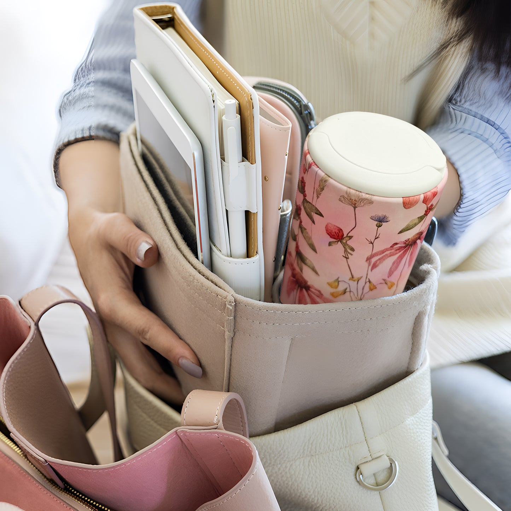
The beige felt bag organizer at (274,330): how wide?
[A] 390 mm
[B] 64 mm
[C] 117 mm
[D] 214 mm
Answer: [D]
The floral tumbler: how wide?
[A] 84 mm
[B] 167 mm
[C] 333 mm
[D] 665 mm
Answer: [A]
Camera distance of the white tumbler lid?
[A] 415 mm
[B] 674 mm
[C] 255 mm
[D] 157 mm
Answer: [A]
How far is the floral tumbler from me, looking through this camera?
[A] 89 mm
[B] 42 mm
[C] 398 mm
[D] 188 mm
Answer: [C]
How long is the white tumbler lid in actual size?
[A] 86 mm
[B] 56 mm
[C] 37 mm
Answer: [A]
The white tumbler lid at (377,155) and the white pen at (232,163): distance?
[A] 166 mm
[B] 48 mm
[C] 89 mm
Answer: [C]
